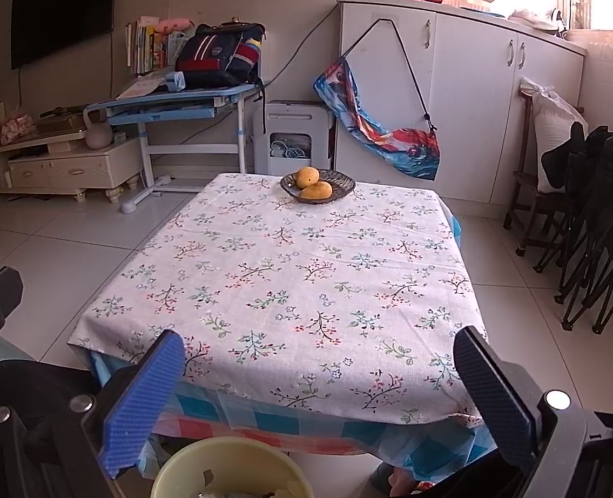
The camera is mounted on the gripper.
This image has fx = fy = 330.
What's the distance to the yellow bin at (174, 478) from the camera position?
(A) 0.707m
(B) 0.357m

B

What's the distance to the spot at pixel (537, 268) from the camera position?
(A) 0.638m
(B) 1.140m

B

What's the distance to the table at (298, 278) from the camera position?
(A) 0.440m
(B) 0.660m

A

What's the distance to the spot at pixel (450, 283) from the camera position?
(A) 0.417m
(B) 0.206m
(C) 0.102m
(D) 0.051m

A

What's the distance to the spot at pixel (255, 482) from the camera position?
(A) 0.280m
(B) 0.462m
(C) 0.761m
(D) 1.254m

B

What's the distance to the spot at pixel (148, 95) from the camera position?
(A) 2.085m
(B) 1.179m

B

